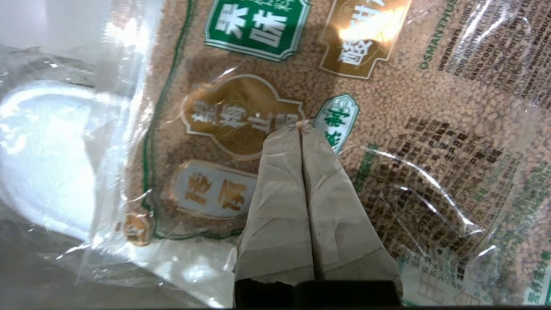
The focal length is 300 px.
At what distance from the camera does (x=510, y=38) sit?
13.3 cm

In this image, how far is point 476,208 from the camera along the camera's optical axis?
14.7cm

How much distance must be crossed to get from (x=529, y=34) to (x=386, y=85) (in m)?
0.065

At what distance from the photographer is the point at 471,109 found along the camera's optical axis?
139 millimetres

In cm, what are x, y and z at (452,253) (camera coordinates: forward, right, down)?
(15.3, 9.0, 5.0)

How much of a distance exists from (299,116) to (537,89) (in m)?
0.108

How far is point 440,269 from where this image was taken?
15.4 centimetres

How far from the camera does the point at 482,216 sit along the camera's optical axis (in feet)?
0.484

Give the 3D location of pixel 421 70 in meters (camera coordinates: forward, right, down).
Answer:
(0.136, 0.066, -0.038)

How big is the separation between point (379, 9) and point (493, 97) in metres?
0.066

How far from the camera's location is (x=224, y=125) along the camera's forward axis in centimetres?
14.8

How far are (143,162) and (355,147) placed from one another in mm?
109

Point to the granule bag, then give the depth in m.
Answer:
[393, 101], 0.142 m

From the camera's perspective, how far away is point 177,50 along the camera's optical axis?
0.136 m

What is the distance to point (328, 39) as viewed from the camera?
13.3 centimetres
